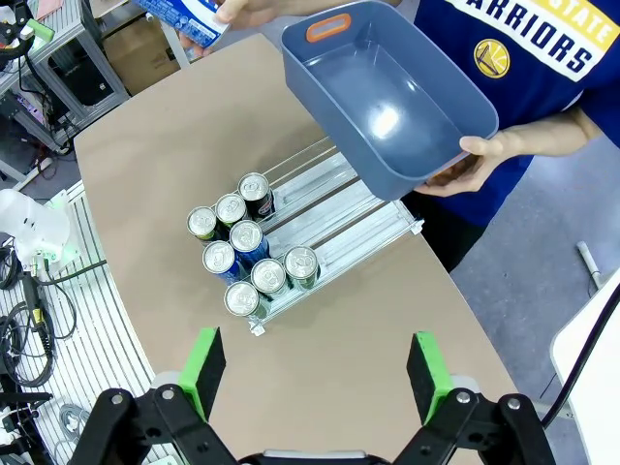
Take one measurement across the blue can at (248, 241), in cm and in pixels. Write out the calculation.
Actual size ≈ 4.9 cm
Endpoints: (236, 250), (263, 233)
Apparent size = √((263 - 236)² + (250 - 233)²) = 32 px
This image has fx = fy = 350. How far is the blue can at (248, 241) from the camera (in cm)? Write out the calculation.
Distance from the camera = focal length · actual size / apparent size = 350 · 4.9 / 32 = 53.6 cm
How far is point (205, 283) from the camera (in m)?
0.659
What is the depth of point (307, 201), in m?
0.692
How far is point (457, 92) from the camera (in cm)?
43.4
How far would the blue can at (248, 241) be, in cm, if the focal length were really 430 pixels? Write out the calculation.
Distance from the camera = focal length · actual size / apparent size = 430 · 4.9 / 32 = 65.8 cm
